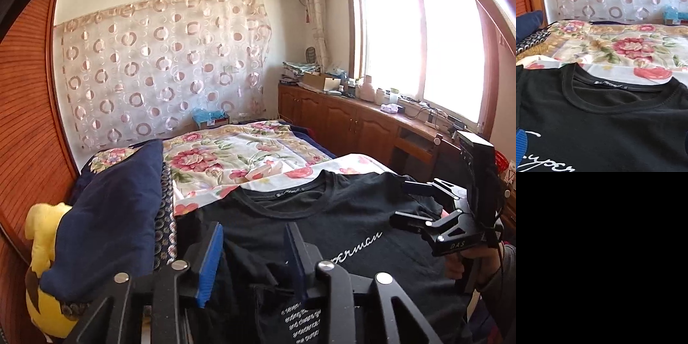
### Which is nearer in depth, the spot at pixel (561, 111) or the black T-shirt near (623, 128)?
the black T-shirt near (623, 128)

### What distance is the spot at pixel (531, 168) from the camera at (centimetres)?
~23.1 cm

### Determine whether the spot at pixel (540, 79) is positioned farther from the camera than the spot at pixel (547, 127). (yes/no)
yes

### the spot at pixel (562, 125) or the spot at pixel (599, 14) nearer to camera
the spot at pixel (562, 125)

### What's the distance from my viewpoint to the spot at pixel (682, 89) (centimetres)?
~32.6 cm

